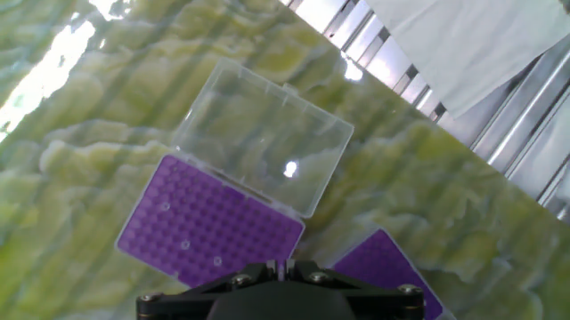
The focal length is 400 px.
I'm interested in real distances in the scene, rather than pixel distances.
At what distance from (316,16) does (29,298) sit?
34.7cm

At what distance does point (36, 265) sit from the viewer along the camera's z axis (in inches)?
13.58

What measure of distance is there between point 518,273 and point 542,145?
0.12m

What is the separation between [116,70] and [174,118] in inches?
2.53

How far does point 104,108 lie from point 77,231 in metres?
0.11

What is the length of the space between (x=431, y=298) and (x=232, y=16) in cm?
28.2

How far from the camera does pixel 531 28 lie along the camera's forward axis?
357mm

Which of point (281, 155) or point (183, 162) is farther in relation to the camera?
point (281, 155)

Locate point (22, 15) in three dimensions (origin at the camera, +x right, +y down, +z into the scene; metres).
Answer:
(-0.227, -0.121, 0.346)

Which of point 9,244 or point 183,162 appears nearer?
point 183,162

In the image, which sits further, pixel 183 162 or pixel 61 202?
pixel 61 202

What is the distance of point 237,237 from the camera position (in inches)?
11.97

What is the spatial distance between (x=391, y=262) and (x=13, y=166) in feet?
1.06

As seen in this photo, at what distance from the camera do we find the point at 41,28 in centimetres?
34.7

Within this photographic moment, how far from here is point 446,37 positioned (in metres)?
0.35

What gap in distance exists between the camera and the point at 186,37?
0.35 m

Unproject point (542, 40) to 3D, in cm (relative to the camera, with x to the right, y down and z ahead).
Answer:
(22.6, -10.3, 35.7)

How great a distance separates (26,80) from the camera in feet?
1.14

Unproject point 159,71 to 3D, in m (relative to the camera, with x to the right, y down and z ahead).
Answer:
(-0.110, -0.073, 0.349)

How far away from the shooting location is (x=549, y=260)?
35.6 centimetres

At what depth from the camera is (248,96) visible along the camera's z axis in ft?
1.15
